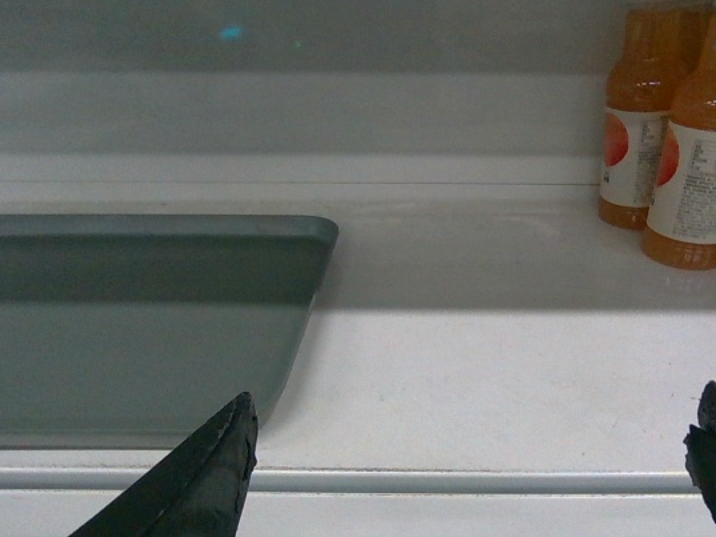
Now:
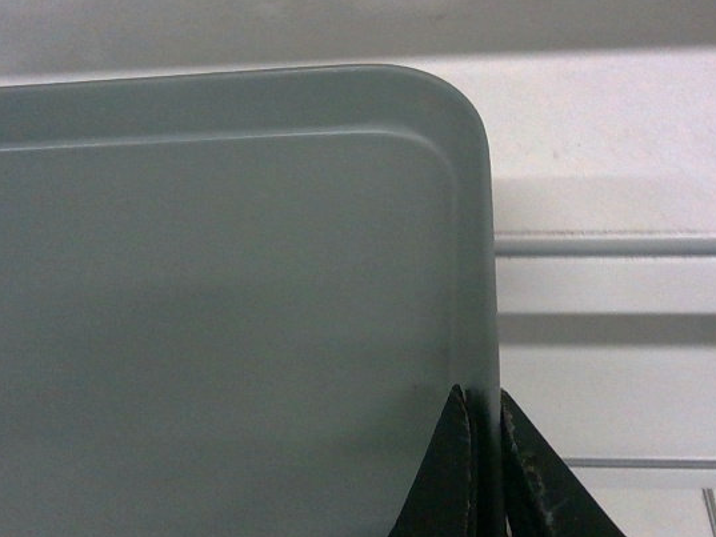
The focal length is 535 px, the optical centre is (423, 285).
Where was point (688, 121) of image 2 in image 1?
[500, 371]
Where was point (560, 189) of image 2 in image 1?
[377, 428]
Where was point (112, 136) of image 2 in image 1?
out of view
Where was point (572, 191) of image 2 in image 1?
[387, 429]
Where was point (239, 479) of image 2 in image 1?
out of view
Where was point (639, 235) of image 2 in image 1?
[435, 471]
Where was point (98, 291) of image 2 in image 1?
out of view
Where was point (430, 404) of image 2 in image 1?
out of view
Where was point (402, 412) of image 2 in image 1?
out of view
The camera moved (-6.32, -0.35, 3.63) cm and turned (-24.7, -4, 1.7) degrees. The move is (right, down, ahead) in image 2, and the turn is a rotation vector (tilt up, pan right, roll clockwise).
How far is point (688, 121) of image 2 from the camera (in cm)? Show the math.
In image 1: (500, 371)
Lens distortion: small
Without the rotation = (500, 371) rotated by (24.7, 4, -1.7) degrees = (541, 132)
Parallax in x = 541 - 688 = -147 px
Pixels from centre = 541 - 423 = 118 px
Depth = (focal length * move right - pixels from centre * move ahead) / parallax = (535 * (-6.32) - 118 * 3.63) / (-147) = (-3381.2 - 428.34) / (-147) = -3809.54 / (-147) = 25.9 cm
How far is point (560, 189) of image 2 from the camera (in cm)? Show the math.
In image 1: (377, 428)
Lens distortion: small
Without the rotation = (377, 428) rotated by (24.7, 4, -1.7) degrees = (416, 194)
Parallax in x = 416 - 560 = -144 px
Pixels from centre = 416 - 423 = -7 px
Depth = (focal length * move right - pixels from centre * move ahead) / parallax = (535 * (-6.32) - (-7) * 3.63) / (-144) = (-3381.2 - (-25.41)) / (-144) = -3355.79 / (-144) = 23.3 cm
